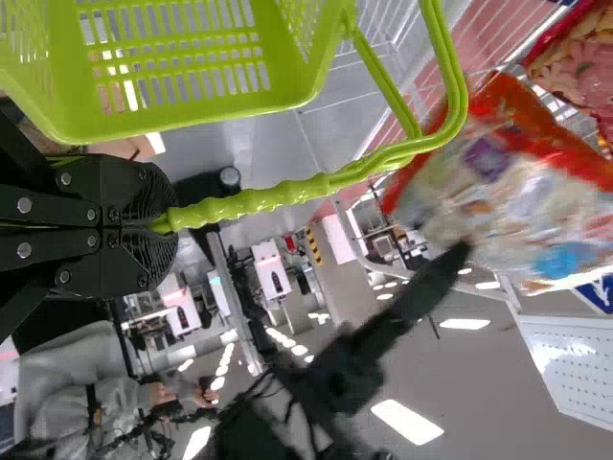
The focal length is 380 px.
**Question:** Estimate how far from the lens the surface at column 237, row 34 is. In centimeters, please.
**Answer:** approx. 32.7 centimeters

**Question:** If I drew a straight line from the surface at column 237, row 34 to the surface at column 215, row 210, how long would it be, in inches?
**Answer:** approx. 8.3 inches

